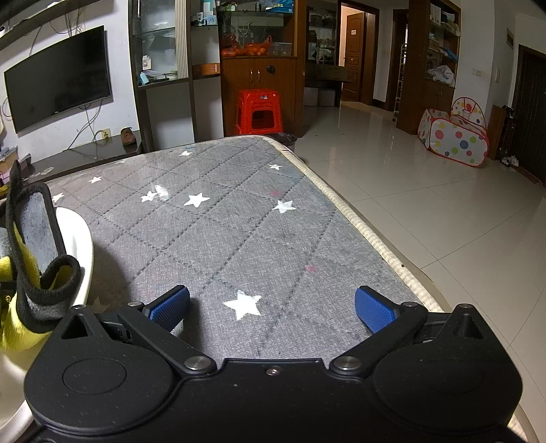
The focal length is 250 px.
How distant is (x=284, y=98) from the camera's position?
6.351 ft

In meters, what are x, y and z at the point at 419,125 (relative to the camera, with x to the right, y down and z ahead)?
(1.803, -1.238, 2.593)

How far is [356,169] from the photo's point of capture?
1787 mm

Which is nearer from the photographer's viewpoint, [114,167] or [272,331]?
[272,331]

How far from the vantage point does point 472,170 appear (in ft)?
6.417

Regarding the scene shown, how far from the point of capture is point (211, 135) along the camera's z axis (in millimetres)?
1899

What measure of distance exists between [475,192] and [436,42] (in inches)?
86.98

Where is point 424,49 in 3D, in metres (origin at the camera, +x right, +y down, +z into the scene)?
(1.850, -2.166, 2.137)

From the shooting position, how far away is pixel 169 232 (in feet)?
0.643

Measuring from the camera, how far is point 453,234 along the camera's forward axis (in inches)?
47.76

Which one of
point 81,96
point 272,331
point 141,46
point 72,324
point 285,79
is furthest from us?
point 285,79

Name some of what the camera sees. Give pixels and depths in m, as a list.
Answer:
- dotted play tent (457,136): 1.945 m
- red stool (259,112): 1.705 m
- bowl (83,252): 0.119 m

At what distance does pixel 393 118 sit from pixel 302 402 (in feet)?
12.865

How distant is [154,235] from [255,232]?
0.275 ft

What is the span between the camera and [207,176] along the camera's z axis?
27.4cm

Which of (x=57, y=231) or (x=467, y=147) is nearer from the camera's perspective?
(x=57, y=231)

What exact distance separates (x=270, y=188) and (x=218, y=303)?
13.9 cm

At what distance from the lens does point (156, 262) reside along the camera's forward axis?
0.556ft
